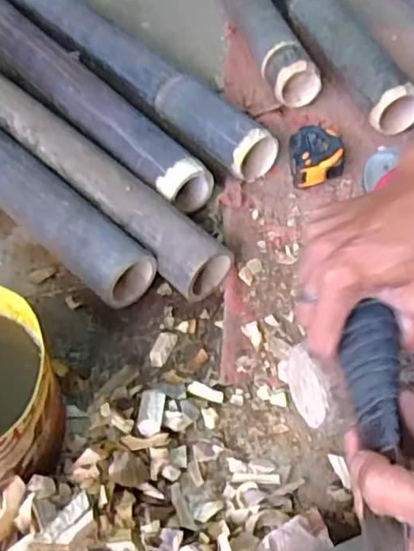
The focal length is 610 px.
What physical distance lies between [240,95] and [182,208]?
199mm

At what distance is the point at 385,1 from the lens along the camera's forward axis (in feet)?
2.959

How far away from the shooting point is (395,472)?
11.00 inches

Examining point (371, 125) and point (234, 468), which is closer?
point (234, 468)

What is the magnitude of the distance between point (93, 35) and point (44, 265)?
34.2 centimetres

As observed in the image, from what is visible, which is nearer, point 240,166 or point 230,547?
point 230,547

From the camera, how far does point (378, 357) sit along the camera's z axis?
1.062 ft

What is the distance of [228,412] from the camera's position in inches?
19.04

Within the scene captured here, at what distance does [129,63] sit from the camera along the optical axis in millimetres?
708

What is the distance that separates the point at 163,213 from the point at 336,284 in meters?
0.255

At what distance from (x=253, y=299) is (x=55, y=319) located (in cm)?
17.4

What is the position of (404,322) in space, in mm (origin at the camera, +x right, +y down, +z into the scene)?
(109, 26, 334)

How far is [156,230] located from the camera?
1.744 ft

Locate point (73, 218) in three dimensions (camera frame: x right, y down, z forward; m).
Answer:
(-0.116, -0.050, 0.534)

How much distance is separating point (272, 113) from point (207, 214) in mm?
168

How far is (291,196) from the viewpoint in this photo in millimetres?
628

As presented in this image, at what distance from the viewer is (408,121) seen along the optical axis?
684 mm

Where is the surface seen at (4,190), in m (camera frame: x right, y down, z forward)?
(-0.189, -0.080, 0.575)

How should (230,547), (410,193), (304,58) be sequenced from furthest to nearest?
(304,58) > (230,547) > (410,193)

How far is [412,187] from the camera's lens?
1.082 ft

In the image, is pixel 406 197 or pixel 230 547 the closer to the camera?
pixel 406 197

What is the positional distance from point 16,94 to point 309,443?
471mm

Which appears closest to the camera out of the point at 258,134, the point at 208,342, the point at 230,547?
the point at 230,547
